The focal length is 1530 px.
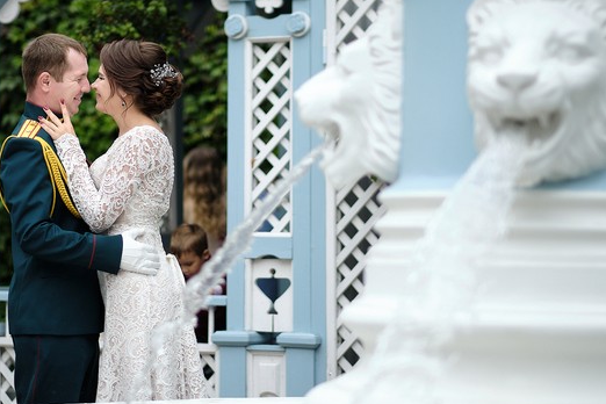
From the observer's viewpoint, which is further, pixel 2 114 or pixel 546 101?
pixel 2 114

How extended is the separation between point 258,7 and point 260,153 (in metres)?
0.79

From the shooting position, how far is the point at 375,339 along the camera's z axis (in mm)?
2114

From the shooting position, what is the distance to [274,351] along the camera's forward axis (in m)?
7.08

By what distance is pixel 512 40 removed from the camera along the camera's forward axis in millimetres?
1957

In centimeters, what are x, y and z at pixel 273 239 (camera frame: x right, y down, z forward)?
(-14, 17, 706)

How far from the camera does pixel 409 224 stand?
6.90 feet

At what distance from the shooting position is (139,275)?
496cm

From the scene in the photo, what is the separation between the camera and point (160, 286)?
16.4 ft

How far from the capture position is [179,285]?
514cm

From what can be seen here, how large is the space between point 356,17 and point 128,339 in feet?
8.25

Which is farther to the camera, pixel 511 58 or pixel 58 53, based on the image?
pixel 58 53

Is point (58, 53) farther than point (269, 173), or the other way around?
point (269, 173)

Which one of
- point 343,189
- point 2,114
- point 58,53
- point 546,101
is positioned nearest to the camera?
point 546,101

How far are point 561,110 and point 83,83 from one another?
134 inches

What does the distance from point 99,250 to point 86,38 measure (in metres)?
3.64

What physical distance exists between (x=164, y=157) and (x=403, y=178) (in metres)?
2.96

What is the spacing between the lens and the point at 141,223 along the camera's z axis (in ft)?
16.6

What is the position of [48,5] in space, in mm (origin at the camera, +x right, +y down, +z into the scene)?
(-1751, -1352, 10448)

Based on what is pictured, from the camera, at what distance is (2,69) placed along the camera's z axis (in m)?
10.4

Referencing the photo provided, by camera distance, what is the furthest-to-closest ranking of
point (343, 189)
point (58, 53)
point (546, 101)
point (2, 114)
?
1. point (2, 114)
2. point (343, 189)
3. point (58, 53)
4. point (546, 101)

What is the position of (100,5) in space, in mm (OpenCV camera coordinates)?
(-1064, -1034, 7998)

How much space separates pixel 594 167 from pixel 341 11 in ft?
16.8
